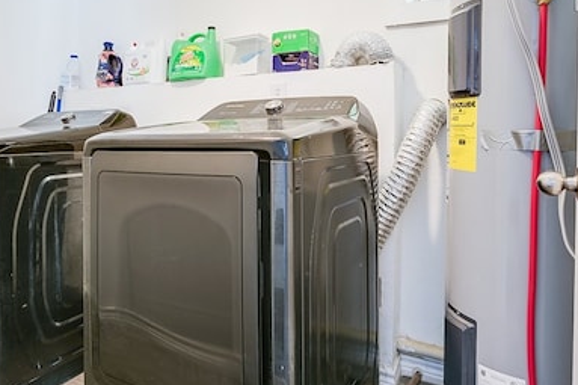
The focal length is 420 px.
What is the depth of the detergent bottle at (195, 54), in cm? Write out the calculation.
Opposite edges: (209, 26), (209, 78)
True size: about 28.0 cm
Size in pixels = 78 - 26 = 52 px
Distance from the camera = focal length * true size / size in pixels = 420 * 28.0 / 52 = 226.2 cm
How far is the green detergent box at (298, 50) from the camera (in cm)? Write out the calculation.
Opposite edges: (271, 50), (320, 50)
True size: about 23.3 cm
Size in pixels = 320 - 271 = 49 px
Distance from the camera = focal length * true size / size in pixels = 420 * 23.3 / 49 = 199.7 cm
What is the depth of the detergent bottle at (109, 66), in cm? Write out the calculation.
Opposite edges: (110, 41), (109, 86)
True size: about 28.6 cm
Size in pixels = sqrt((110 - 109)^2 + (86 - 41)^2) = 45 px
Distance from the camera = focal length * true size / size in pixels = 420 * 28.6 / 45 = 266.9 cm
